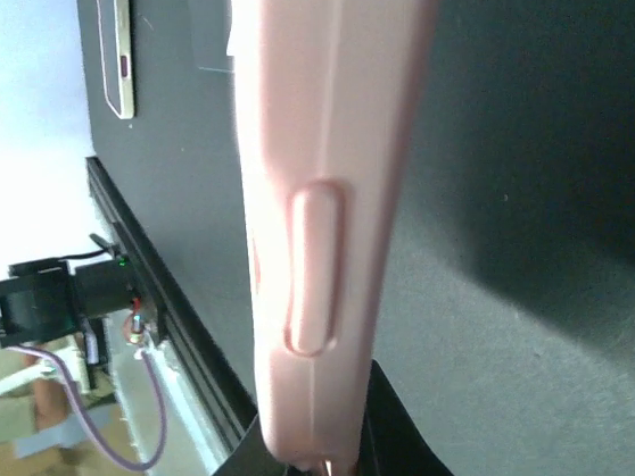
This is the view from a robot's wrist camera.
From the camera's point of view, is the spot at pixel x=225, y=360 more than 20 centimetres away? yep
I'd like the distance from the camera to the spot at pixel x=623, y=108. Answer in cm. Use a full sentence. The spot at pixel x=623, y=108 appears at a camera distance of 9.6 centimetres.
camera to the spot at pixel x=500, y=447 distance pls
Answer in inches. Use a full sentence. The distance between the lens and the spot at pixel x=500, y=447 is 5.6 inches.
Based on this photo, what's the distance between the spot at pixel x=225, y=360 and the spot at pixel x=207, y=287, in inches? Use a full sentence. The segment joining the spot at pixel x=225, y=360 and the spot at pixel x=207, y=287 has a length of 2.4 inches.
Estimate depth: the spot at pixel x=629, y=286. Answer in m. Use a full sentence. In this image, the depth of the spot at pixel x=629, y=286 is roughly 0.102 metres.
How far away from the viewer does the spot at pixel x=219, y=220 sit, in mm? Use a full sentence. The camera is separated from the spot at pixel x=219, y=220 by 304 millimetres.
